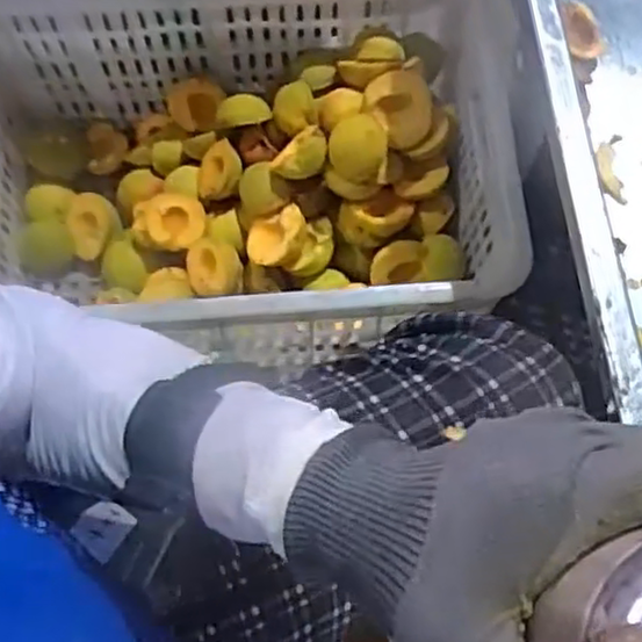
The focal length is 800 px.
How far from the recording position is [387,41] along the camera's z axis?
798 mm

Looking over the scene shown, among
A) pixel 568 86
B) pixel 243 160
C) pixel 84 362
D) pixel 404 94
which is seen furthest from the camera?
pixel 243 160

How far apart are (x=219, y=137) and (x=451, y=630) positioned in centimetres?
68.9

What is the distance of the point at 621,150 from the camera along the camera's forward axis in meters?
0.538

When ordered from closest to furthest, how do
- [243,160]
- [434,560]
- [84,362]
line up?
1. [434,560]
2. [84,362]
3. [243,160]

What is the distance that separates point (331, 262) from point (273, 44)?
0.236 metres

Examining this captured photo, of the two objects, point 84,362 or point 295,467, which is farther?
point 84,362

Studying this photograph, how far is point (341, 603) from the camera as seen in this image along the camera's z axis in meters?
0.449

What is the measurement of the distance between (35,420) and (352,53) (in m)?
0.580

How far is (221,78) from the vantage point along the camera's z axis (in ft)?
2.849

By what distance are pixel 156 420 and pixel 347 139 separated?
495mm

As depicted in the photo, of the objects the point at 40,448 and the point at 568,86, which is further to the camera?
the point at 568,86

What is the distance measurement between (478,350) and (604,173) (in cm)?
17.0

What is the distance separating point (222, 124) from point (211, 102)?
2.7 cm

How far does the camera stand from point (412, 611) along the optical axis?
241 mm

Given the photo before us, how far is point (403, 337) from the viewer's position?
0.494 metres

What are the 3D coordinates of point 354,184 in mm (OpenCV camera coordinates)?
(34, -135, 784)

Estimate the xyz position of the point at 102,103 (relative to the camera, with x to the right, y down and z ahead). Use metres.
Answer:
(-0.243, -0.242, 0.896)

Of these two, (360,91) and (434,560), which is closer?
(434,560)

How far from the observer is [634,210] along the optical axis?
53.0cm

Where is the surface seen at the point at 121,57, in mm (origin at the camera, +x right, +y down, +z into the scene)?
(-208, -275, 837)

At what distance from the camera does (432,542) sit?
245 mm

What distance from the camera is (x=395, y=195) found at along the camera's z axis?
0.826 m
